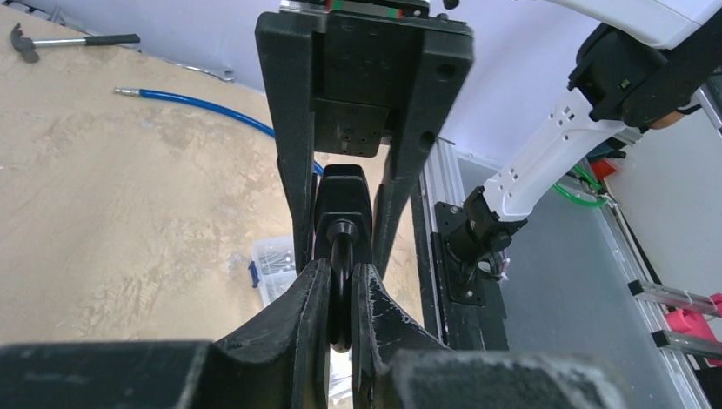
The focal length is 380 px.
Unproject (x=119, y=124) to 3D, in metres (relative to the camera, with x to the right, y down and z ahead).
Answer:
(-0.343, -0.113, 0.531)

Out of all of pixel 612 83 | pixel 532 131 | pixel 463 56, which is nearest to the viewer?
pixel 463 56

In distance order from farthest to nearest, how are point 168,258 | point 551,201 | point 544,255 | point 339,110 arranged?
1. point 551,201
2. point 544,255
3. point 168,258
4. point 339,110

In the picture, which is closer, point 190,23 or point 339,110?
point 339,110

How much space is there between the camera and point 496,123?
81.8 centimetres

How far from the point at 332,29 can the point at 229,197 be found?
433mm

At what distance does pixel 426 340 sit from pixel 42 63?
0.699 m

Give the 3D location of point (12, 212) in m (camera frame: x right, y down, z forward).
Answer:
(-0.383, 0.009, 0.411)

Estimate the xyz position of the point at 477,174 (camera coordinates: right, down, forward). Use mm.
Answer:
(260, -67, 839)

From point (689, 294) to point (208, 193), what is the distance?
103.4cm

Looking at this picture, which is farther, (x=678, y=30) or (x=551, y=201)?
(x=551, y=201)

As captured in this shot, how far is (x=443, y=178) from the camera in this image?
0.775 m

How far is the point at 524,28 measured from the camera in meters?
0.653

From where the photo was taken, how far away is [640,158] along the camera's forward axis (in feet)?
8.114

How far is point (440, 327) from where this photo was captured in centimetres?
56.4

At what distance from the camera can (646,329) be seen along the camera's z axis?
762 mm

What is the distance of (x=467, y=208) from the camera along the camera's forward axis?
0.590 metres

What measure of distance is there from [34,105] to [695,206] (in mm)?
2852

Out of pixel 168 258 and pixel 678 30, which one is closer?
pixel 678 30

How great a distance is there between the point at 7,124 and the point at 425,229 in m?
0.610

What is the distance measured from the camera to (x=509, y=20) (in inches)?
25.32

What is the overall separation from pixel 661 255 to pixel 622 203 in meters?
0.443

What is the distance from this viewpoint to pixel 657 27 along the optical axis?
29.9 cm
